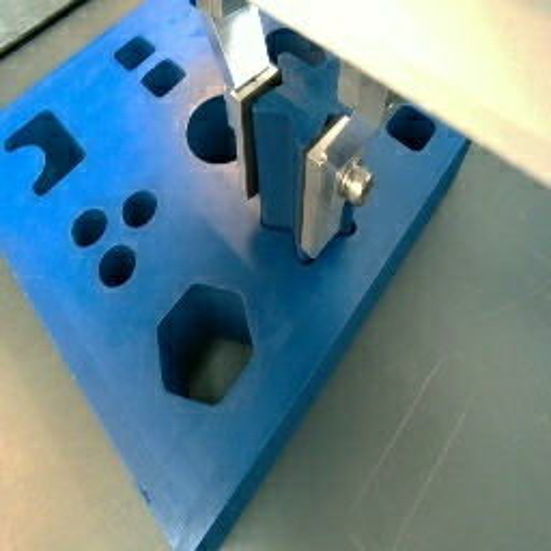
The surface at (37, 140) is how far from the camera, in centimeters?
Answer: 21.2
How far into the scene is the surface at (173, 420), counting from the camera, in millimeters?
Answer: 131
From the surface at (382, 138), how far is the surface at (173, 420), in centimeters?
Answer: 14.8
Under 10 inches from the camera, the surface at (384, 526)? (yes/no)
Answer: Yes
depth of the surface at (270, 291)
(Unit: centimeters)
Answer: 15.0
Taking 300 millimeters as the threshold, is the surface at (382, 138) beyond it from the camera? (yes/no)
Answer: No
